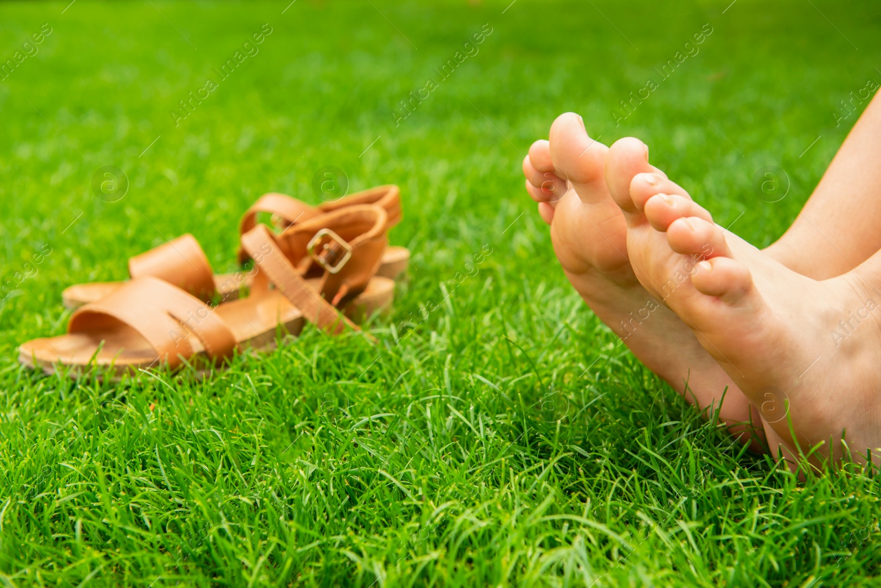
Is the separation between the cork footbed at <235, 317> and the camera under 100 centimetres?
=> Yes.
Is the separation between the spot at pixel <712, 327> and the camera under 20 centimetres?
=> No.
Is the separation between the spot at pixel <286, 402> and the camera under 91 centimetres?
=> Yes.
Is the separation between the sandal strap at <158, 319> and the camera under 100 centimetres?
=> Yes.
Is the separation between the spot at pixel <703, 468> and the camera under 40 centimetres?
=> No.
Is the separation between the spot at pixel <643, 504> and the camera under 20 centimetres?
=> No.
